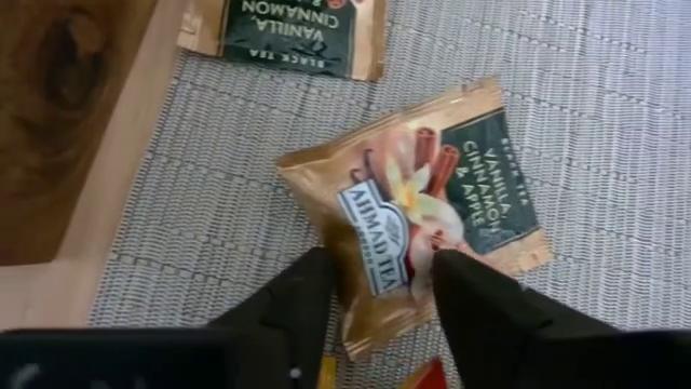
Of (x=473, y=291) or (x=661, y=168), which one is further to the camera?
(x=661, y=168)

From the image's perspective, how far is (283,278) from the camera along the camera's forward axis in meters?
0.079

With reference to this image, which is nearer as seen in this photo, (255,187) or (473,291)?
(473,291)

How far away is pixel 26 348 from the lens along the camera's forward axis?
35mm

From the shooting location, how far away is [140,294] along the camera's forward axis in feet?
0.305

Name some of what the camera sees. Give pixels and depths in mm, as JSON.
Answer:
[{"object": "vanilla-cinnamon tea packet", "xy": [416, 205], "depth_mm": 104}]

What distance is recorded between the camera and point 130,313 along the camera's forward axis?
0.092m

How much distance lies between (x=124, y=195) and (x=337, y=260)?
62mm

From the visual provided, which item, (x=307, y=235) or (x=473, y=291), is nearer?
(x=473, y=291)

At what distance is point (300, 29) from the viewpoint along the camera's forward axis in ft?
0.358

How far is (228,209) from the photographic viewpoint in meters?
0.099

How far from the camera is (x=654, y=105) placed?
0.389 ft

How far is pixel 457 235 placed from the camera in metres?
0.105

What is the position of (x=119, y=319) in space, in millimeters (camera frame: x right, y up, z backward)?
(-60, -33, -91)

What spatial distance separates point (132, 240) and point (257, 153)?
0.041 metres

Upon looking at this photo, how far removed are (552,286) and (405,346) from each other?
0.162 ft

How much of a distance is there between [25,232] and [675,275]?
0.193 meters

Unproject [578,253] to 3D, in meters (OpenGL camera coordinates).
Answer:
(0.073, -0.018, -0.109)
